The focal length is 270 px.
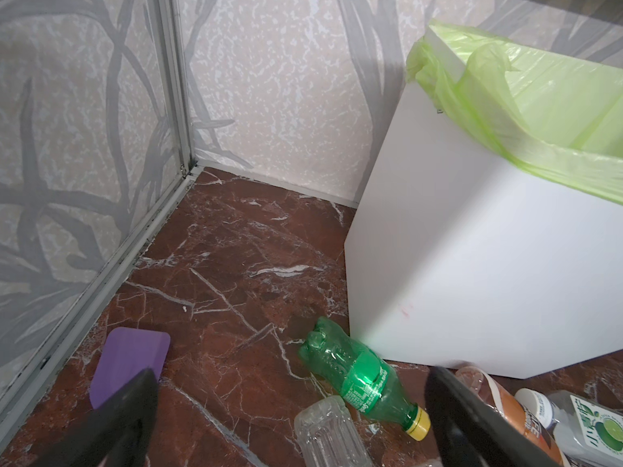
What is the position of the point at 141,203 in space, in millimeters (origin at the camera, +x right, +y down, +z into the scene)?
(-323, -53, 491)

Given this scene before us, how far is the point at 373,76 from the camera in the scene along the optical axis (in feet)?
1.462

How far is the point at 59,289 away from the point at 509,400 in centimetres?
58.6

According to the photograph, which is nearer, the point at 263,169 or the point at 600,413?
the point at 600,413

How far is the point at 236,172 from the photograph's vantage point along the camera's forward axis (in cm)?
57.6

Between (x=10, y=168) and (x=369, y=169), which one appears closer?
(x=10, y=168)

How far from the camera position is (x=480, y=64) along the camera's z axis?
0.191 m

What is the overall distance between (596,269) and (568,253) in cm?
3.4

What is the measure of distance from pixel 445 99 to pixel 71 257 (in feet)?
1.580

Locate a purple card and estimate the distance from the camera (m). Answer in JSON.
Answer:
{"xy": [132, 357], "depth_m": 0.302}

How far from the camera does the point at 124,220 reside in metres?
0.454

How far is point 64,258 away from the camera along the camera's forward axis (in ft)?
1.148

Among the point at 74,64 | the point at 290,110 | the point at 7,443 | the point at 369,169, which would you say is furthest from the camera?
the point at 369,169

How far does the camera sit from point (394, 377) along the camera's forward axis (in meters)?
0.323

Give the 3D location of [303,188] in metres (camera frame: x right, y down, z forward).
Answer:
(-0.020, -0.090, 0.581)

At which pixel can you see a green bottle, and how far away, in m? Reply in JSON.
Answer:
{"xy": [360, 381], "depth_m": 0.312}

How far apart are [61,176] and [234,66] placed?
0.306 m

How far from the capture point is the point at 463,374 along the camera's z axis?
1.195 feet

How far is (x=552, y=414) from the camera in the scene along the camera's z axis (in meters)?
0.354
